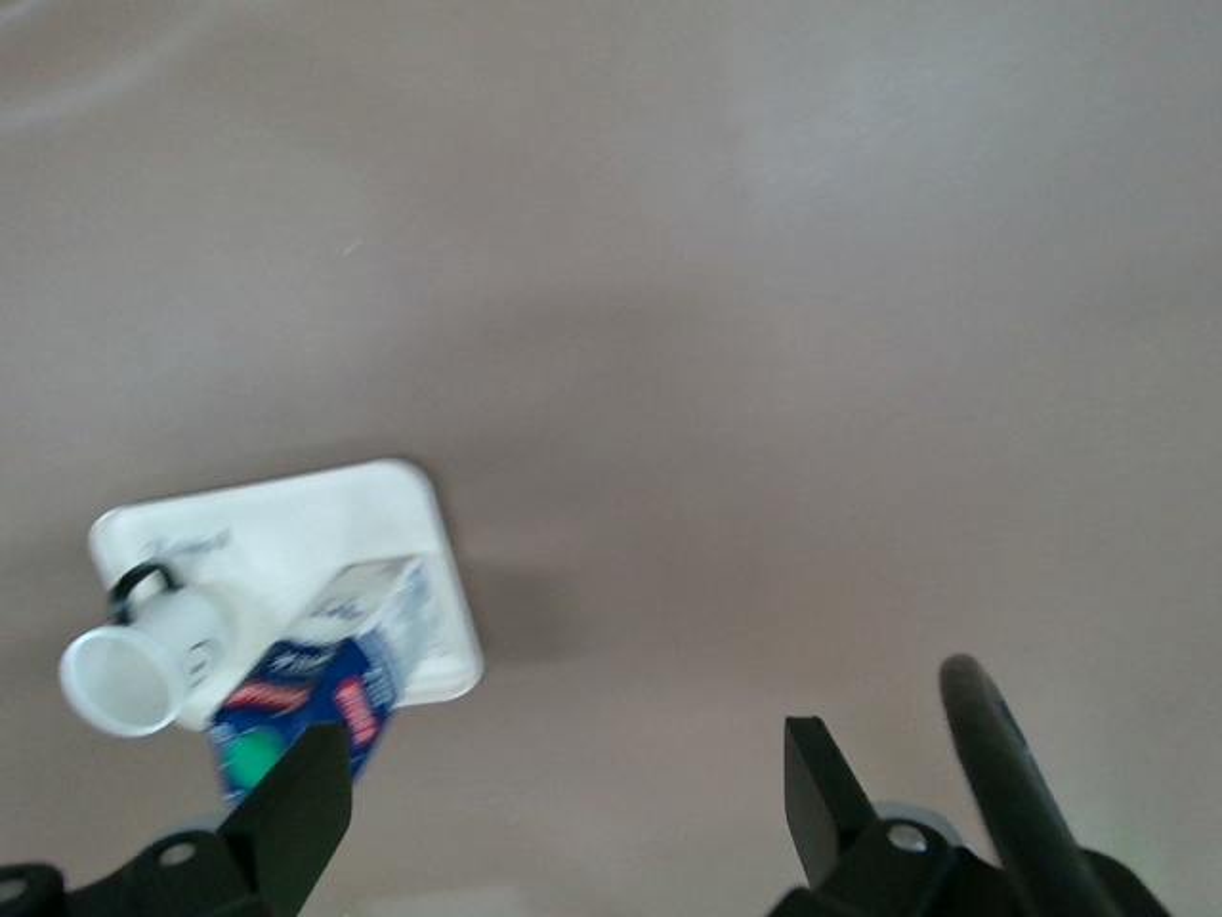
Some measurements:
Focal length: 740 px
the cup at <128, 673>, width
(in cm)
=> 7.8 centimeters
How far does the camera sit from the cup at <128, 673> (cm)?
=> 57.0 centimeters
